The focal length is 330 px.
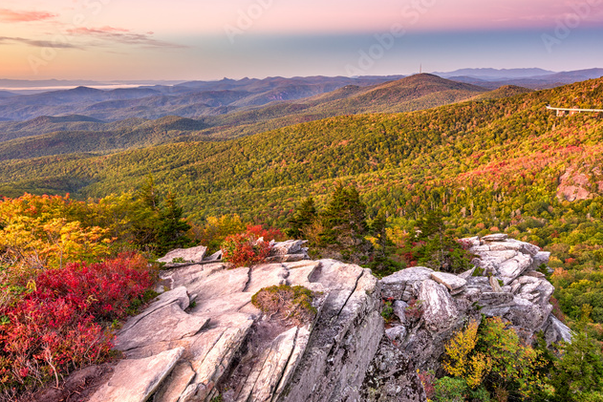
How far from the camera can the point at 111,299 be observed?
2018 centimetres

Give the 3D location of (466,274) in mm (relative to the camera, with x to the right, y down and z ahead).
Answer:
(18473, 8113, 35556)

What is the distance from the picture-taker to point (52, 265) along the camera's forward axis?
22.8 m

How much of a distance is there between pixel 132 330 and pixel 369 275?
14.9 metres

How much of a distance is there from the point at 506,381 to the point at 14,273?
1416 inches

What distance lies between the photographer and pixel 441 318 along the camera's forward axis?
27.2 meters

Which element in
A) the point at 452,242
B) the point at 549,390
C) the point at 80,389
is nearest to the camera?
the point at 80,389

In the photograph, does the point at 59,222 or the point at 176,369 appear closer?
the point at 176,369

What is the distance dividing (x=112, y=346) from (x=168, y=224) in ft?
94.5

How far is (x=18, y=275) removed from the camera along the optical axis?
60.7ft

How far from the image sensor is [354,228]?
1456 inches

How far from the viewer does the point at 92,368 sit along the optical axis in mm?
15506

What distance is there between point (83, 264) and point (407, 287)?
24.1m

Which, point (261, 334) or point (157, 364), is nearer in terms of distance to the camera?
point (157, 364)

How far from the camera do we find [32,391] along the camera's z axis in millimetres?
14384

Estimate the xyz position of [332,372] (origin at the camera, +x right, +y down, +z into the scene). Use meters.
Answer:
(1.94, 9.56, 19.23)

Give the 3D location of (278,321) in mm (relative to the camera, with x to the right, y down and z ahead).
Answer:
(-1054, 6807, 19719)

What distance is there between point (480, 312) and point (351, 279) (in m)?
17.0

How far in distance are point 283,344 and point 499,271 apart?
31534mm

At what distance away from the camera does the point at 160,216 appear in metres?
47.1

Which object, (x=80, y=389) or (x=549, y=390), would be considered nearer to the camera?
(x=80, y=389)

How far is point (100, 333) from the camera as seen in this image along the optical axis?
57.1 feet

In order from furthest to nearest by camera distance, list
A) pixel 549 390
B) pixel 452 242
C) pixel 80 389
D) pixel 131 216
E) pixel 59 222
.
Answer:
1. pixel 131 216
2. pixel 452 242
3. pixel 59 222
4. pixel 549 390
5. pixel 80 389
